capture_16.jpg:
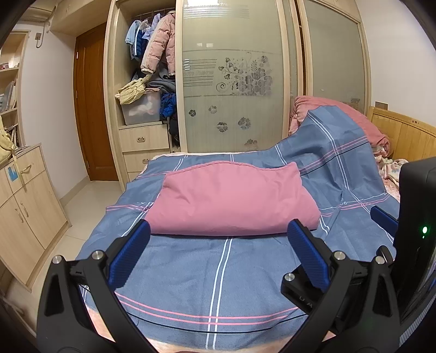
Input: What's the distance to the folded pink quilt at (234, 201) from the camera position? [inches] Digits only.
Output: 17.0
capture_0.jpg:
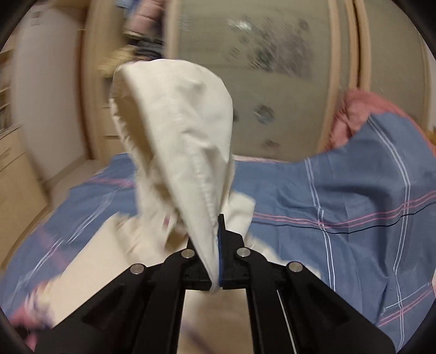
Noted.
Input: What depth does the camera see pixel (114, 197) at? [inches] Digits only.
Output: 15.4
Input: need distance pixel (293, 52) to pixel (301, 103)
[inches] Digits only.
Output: 9.1
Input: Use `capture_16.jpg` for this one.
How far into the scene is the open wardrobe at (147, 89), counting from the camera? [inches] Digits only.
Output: 40.3
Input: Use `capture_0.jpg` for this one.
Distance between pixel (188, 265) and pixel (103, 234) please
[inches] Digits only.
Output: 11.3
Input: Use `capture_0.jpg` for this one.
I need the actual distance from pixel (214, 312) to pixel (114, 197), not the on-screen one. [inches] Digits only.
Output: 14.5
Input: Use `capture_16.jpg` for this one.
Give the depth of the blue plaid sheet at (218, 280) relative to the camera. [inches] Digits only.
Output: 11.9
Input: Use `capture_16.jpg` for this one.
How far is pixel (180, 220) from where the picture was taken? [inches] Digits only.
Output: 16.0
